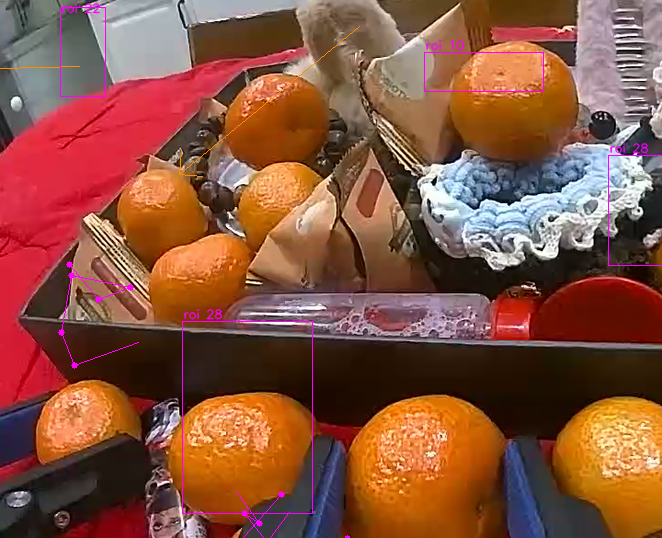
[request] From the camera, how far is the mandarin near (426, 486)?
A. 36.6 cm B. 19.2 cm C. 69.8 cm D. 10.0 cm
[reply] D
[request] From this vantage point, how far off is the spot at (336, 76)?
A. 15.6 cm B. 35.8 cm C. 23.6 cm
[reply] C
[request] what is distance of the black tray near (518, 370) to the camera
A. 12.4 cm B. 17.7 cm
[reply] A
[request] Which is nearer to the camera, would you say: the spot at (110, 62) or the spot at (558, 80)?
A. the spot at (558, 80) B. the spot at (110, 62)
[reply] A
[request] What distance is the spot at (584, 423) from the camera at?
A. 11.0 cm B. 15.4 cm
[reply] A
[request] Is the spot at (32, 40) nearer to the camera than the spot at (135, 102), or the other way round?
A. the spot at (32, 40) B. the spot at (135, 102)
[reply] B
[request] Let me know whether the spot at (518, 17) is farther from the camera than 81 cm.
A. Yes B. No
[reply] B
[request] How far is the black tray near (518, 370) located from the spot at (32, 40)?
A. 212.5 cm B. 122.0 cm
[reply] A
